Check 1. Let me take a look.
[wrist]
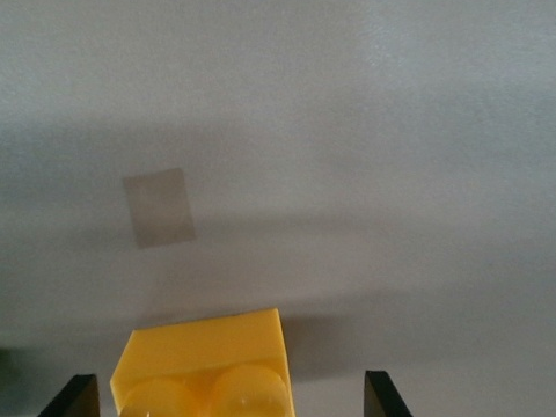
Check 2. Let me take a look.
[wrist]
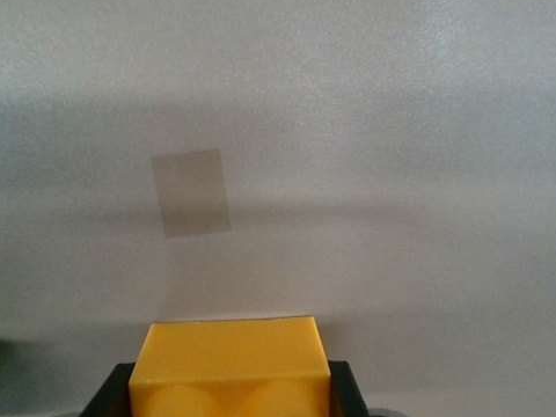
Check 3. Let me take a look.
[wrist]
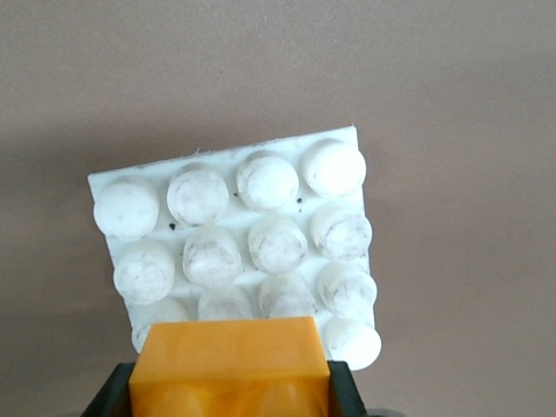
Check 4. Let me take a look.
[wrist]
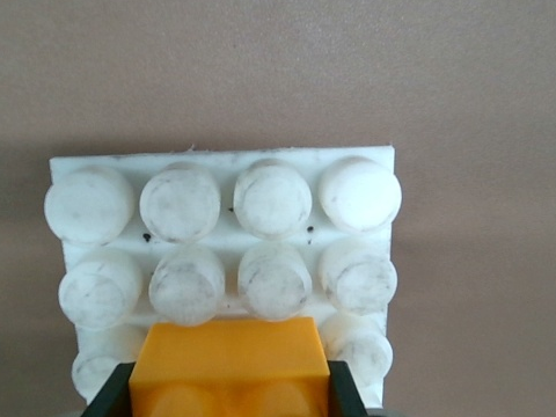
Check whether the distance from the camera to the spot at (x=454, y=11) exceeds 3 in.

yes

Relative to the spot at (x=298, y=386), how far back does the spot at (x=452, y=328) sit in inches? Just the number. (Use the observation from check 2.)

1.7

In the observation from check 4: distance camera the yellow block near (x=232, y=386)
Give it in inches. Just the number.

5.5

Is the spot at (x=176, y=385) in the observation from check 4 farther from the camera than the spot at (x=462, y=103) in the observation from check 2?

no

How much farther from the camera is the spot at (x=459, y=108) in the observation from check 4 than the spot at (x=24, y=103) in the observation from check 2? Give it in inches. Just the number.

1.0

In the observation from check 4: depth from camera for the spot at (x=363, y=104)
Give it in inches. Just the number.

6.7

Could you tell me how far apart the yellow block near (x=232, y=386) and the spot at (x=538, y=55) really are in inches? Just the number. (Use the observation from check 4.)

6.4

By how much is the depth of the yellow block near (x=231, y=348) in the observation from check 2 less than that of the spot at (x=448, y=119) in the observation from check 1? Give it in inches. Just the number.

1.2

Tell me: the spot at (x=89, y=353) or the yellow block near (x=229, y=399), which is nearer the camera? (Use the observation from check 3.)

yellow block near (x=229, y=399)

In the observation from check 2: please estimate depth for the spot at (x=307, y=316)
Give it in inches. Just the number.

6.9

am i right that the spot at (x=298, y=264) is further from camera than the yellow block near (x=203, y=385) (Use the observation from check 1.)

yes

